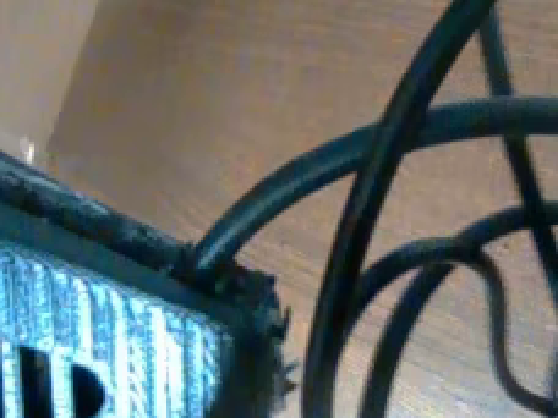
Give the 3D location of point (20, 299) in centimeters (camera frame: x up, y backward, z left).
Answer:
(-0.8, -8.1, 2.4)

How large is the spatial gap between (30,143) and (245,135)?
37.3 cm

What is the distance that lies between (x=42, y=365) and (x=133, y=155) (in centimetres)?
64.6

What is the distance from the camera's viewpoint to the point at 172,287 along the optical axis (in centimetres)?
8.4

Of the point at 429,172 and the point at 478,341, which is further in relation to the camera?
the point at 429,172

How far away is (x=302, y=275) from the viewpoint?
49.1 cm

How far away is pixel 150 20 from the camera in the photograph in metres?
0.768

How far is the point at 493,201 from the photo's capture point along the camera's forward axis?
1.256 ft

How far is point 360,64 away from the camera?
0.497 m

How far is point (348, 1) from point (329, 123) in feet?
0.283

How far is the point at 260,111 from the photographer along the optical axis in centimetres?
57.7

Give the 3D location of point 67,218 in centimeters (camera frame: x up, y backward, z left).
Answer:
(-0.1, -8.8, 2.1)

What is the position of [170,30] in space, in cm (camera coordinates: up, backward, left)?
(15.7, -73.0, 9.1)

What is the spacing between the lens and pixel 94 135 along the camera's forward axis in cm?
80.0

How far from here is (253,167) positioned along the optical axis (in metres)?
0.565

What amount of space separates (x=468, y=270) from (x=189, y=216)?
0.922 feet

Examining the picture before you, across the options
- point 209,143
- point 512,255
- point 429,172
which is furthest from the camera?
point 209,143

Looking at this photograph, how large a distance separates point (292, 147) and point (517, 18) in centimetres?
18.6

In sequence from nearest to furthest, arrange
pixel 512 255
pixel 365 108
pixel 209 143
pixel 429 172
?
pixel 512 255, pixel 429 172, pixel 365 108, pixel 209 143

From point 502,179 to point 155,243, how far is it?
0.318 meters

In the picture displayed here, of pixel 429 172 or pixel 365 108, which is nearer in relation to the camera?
pixel 429 172

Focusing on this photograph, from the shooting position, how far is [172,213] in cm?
63.9
